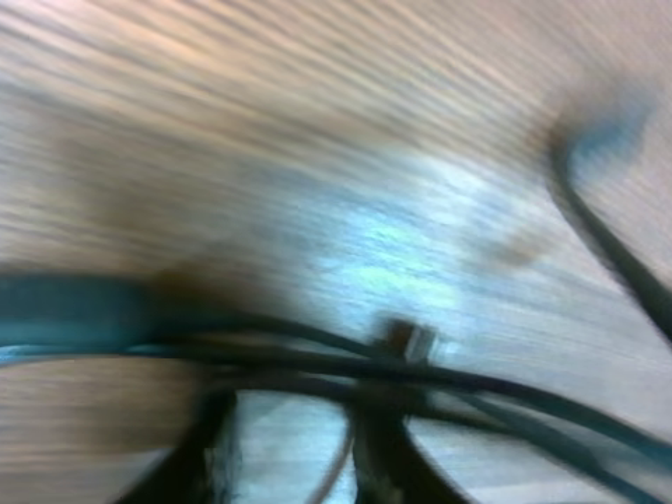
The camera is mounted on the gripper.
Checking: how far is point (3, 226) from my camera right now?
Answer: around 6.5 centimetres
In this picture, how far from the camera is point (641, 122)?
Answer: around 15.3 centimetres
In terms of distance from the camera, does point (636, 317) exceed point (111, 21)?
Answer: yes
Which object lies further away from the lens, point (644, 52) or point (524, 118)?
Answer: point (644, 52)
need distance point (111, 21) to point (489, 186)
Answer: around 9.4 centimetres
